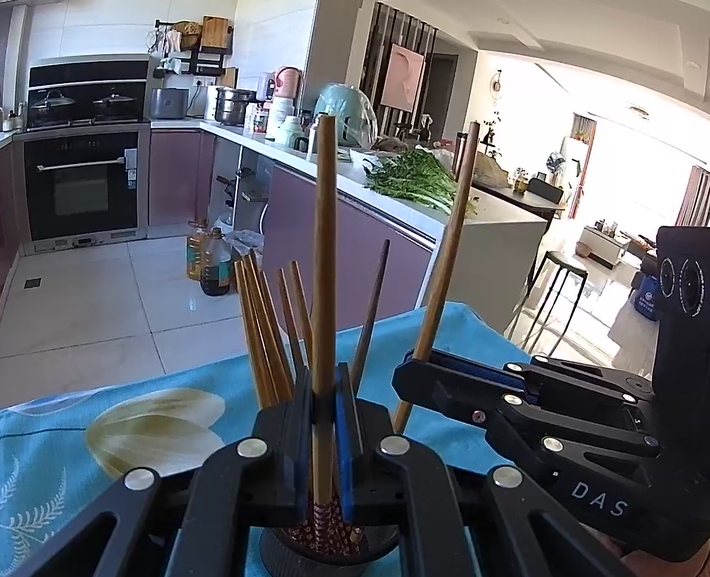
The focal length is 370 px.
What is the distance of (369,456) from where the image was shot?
7.9 cm

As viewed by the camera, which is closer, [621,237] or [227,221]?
[227,221]

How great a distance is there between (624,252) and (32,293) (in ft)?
19.655

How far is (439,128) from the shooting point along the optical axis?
4.177 metres

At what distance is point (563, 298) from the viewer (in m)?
2.994

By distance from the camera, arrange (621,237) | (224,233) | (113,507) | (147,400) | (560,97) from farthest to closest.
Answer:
(560,97)
(621,237)
(224,233)
(147,400)
(113,507)

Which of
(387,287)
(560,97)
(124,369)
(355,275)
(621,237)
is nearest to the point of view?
(387,287)

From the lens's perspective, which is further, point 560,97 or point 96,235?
point 560,97

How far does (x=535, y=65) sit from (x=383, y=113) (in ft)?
9.138

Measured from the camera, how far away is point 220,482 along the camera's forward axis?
64mm

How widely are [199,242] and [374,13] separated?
9.420ft

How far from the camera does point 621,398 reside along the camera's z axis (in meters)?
0.128

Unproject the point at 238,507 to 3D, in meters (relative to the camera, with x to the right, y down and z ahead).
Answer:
(-0.021, 0.043, 0.059)

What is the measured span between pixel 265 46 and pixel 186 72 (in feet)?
2.410

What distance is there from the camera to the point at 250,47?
201.5 cm

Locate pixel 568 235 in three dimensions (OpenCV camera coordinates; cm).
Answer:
(300.0, -72.1, 444.6)

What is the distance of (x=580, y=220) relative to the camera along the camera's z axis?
4.847 meters

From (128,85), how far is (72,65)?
0.461 metres

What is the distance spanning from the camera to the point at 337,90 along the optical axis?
1555 millimetres

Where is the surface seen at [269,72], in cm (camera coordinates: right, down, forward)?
(-48.1, -128.5, 185.8)

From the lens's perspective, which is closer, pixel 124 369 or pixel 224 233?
pixel 124 369

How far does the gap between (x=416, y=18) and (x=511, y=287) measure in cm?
348.3

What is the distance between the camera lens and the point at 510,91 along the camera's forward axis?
165.09 inches
